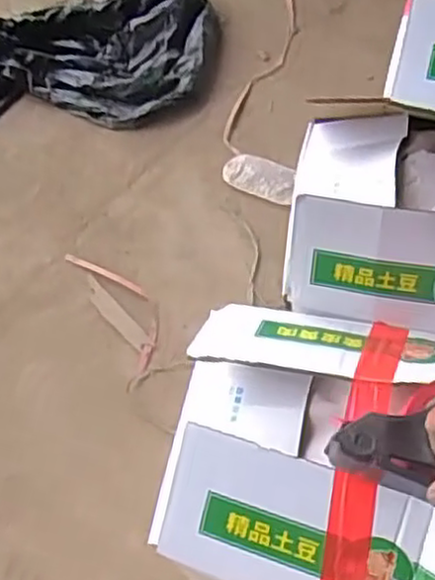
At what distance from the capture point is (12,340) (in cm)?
119.8

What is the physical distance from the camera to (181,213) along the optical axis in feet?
4.235

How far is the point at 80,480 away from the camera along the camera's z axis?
107.8 cm

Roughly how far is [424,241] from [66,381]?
64.1cm

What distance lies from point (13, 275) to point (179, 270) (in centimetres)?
29.1

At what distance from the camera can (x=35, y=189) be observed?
1.373m

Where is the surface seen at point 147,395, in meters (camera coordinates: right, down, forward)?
(-0.109, 0.166, 1.128)

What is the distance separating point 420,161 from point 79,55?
873 mm

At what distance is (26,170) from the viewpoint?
1.396 m

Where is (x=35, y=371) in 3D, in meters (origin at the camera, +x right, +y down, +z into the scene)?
(-0.294, 0.133, 1.167)

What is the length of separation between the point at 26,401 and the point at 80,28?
773 mm

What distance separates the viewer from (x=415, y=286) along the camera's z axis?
0.773m

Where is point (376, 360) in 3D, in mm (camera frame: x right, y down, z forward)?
(159, 71, 710)

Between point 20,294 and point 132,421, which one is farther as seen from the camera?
point 20,294

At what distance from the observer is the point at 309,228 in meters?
0.771

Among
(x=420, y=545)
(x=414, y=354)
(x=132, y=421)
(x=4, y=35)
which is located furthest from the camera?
(x=4, y=35)

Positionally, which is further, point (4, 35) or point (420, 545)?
point (4, 35)

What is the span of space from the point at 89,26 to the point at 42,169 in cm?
31.9

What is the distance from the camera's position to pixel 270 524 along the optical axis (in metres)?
0.667

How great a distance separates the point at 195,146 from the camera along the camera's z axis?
1.375m

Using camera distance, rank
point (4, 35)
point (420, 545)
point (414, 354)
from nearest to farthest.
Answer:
point (420, 545) → point (414, 354) → point (4, 35)

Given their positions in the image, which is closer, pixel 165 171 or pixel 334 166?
pixel 334 166

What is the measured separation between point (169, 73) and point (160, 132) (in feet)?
0.413
